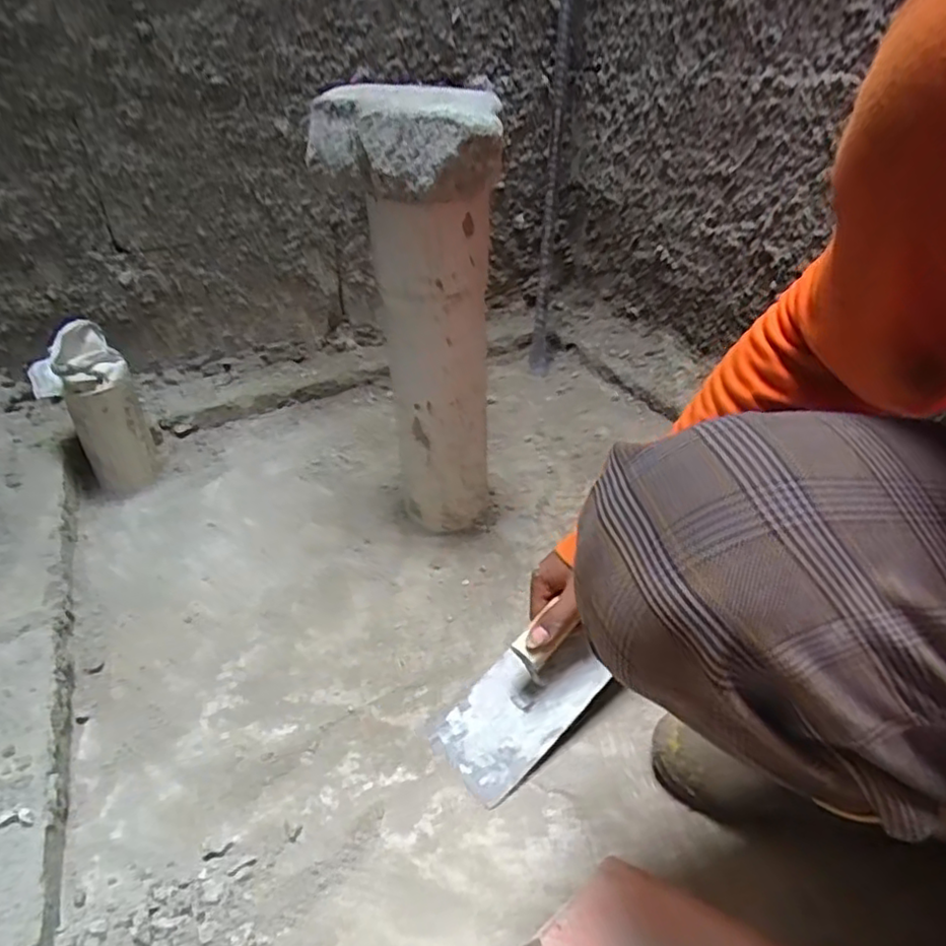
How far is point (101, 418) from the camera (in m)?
0.91
